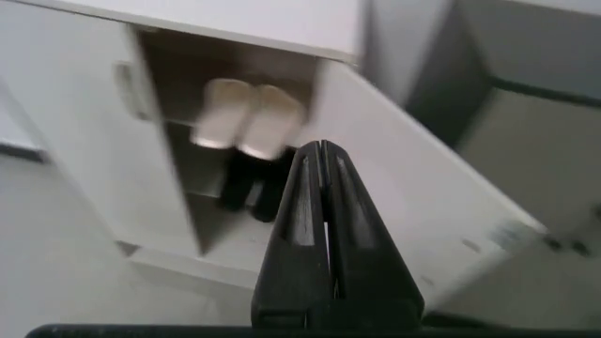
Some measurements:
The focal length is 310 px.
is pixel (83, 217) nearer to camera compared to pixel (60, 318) no
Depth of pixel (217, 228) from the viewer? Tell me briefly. Maybe 848 millimetres.
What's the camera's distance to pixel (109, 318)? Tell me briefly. About 771 millimetres.
